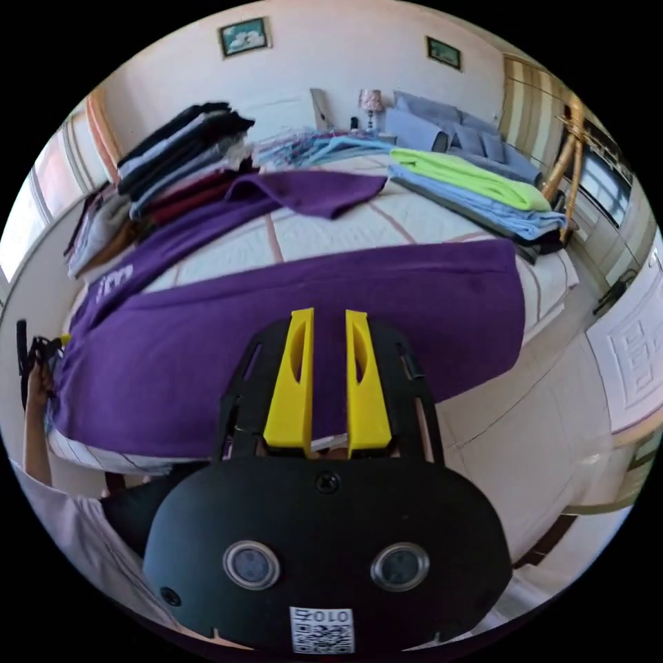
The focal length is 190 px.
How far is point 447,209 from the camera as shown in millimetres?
281

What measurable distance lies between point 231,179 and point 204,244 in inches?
8.09

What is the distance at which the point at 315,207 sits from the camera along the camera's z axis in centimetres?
29.2

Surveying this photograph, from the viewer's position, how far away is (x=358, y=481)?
0.045 metres

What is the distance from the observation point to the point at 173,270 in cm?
27.5

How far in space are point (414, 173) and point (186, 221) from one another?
0.532 meters

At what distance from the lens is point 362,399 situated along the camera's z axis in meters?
0.073

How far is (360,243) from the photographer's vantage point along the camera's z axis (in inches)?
9.47

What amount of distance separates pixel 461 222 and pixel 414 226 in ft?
0.343

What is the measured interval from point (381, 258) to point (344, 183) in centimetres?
25.0

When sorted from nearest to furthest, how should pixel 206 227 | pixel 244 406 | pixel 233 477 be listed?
pixel 233 477
pixel 244 406
pixel 206 227

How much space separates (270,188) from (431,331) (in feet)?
1.208

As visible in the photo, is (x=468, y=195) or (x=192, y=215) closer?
(x=468, y=195)

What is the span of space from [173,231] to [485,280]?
63.1cm

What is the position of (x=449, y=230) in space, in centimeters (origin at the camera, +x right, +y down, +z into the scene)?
(18.4, -17.2, 24.6)

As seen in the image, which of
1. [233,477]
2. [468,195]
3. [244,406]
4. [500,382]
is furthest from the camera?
[500,382]

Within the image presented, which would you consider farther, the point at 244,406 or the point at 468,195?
the point at 468,195

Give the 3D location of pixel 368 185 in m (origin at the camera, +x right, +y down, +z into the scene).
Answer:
(0.072, -0.309, 0.315)

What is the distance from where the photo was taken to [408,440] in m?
0.060

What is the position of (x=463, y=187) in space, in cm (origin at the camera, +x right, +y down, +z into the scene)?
(22.6, -26.3, 22.8)

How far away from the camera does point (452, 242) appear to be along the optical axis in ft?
0.759

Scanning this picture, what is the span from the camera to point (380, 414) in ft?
0.224

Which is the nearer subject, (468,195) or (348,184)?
(468,195)
